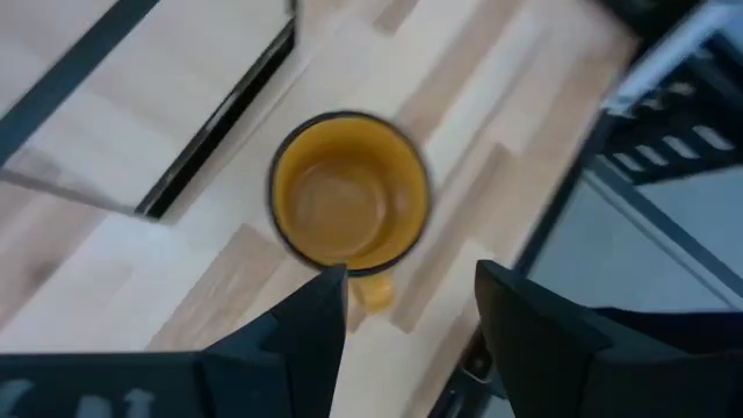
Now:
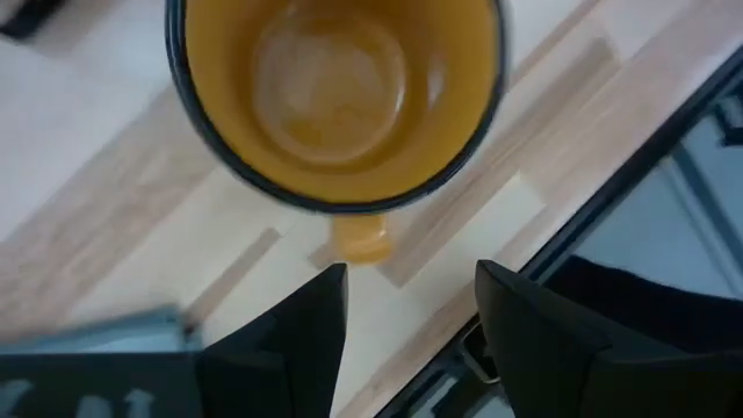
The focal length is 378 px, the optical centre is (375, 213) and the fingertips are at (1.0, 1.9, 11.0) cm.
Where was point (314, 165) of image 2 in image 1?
[336, 256]
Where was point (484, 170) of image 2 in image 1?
[447, 241]
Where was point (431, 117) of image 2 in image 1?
[400, 219]
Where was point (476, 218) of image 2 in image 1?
[451, 272]
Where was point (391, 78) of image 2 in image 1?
[373, 199]
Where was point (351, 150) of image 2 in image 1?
[357, 244]
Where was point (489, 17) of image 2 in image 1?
[415, 161]
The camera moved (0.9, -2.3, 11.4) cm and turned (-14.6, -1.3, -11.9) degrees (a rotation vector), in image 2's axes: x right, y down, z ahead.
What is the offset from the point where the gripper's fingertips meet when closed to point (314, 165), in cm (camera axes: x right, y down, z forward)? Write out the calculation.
Match in image 1: (336, 256)
Lens distortion: small
Corrected for the turn = (336, 256) rotated by (14.6, 1.3, 11.9) degrees = (346, 152)
Parallax in x = 346 - 314 = 32 px
Pixels from centre = 346 - 375 = -29 px
Depth = (focal length * move right - pixels from centre * move ahead) / parallax = (378 * 0.9 - (-29) * 11.4) / 32 = (340.2 - (-330.6)) / 32 = 670.8 / 32 = 21.0 cm
Right of the camera = (x - centre x) * depth / focal length = (314 - 375) * 21.0 / 378 = -3.4 cm
Down from the camera = (y - centre y) * depth / focal length = (165 - 213) * 21.0 / 378 = -2.7 cm
Offset = (right, down, depth) - fingertips = (-3.4, -2.7, 21.0) - (1.0, 1.9, 11.0) = (-4.4, -4.6, 10.0) cm
Between the fingers? no
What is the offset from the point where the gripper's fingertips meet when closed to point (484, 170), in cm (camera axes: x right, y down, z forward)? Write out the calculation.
Match in image 1: (447, 241)
Lens distortion: small
Corrected for the turn = (447, 241) rotated by (14.6, 1.3, 11.9) degrees = (459, 160)
Parallax in x = 459 - 484 = -25 px
Pixels from centre = 459 - 375 = 84 px
Depth = (focal length * move right - pixels from centre * move ahead) / parallax = (378 * 0.9 - 84 * 11.4) / (-25) = (340.2 - 957.6) / (-25) = -617.4 / (-25) = 24.7 cm
Right of the camera = (x - centre x) * depth / focal length = (484 - 375) * 24.7 / 378 = 7.1 cm
Down from the camera = (y - centre y) * depth / focal length = (170 - 213) * 24.7 / 378 = -2.8 cm
Offset = (right, down, depth) - fingertips = (7.1, -2.8, 24.7) - (1.0, 1.9, 11.0) = (6.1, -4.7, 13.7) cm
Between the fingers? no
